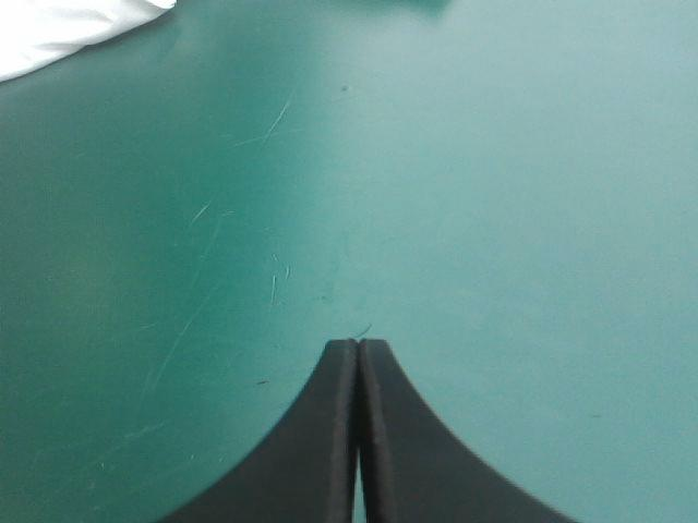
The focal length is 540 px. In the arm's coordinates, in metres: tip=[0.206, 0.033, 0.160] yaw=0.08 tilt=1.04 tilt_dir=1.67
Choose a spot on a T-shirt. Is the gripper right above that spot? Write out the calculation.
T-shirt: pixel (65, 27)
Going straight down, the gripper lands at: (358, 478)
Error right in the picture ≈ -0.183 m
Error up in the picture ≈ 0.261 m
Picture right, in the arm's axes = (cos(yaw), sin(yaw)) = (cos(0.08), sin(0.08)) = (0.997, 0.080)
Picture up, in the arm's axes = (-sin(yaw), cos(yaw)) = (-0.080, 0.997)
Move = error right · picture right + error up · picture up = -0.183 · (0.997, 0.080) + 0.261 · (-0.080, 0.997) = (-0.203, 0.246) m
Goal = tip + move = (0.206, 0.033) + (-0.203, 0.246) = (0.003, 0.279) m
Distance to move = √((-0.203)² + 0.246²) = 0.319 m
Lined up (within 0.02 m)? 0.319 ≥ 0.02, so no
